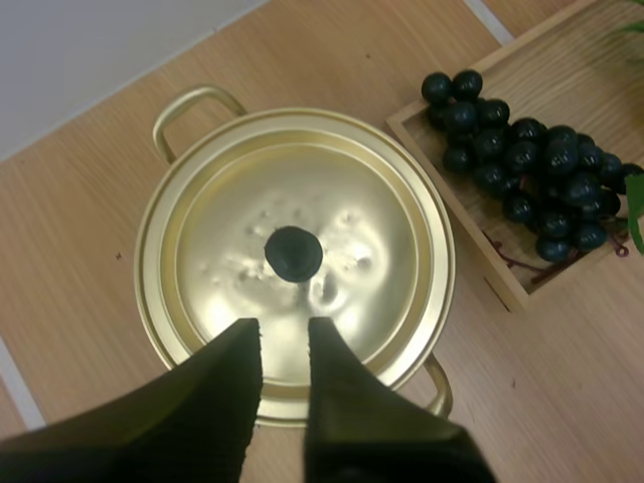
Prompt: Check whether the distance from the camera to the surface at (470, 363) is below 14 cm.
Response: No.

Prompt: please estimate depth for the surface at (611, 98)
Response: Estimated at 29.5 cm.

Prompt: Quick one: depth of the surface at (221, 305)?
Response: The camera is 21.1 cm from the surface at (221, 305).

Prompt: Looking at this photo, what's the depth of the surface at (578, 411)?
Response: I'd estimate 26.7 cm.

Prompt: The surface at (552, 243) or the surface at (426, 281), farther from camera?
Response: The surface at (552, 243) is the more distant one.

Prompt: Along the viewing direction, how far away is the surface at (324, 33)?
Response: Roughly 31.6 cm from the viewpoint.

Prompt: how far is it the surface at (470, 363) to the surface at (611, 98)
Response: My estimate is 22.8 cm.

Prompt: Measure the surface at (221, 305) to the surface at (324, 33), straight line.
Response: About 23.5 cm apart.

